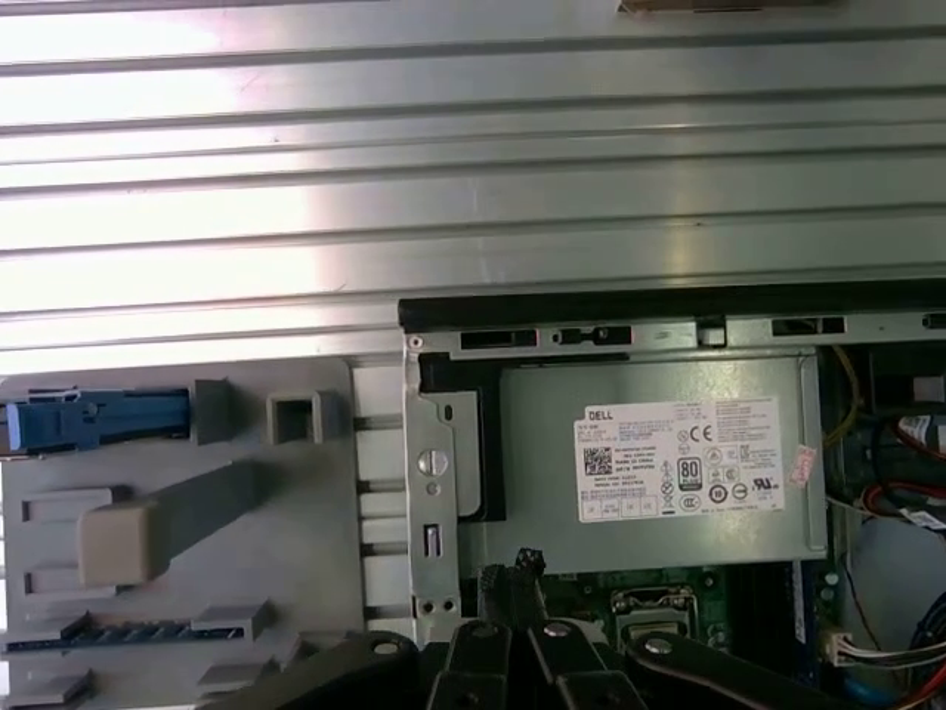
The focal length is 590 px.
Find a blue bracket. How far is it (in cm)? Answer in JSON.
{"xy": [64, 420], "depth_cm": 22.0}
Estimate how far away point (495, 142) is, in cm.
37.6
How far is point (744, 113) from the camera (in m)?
0.379
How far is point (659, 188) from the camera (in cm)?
37.7
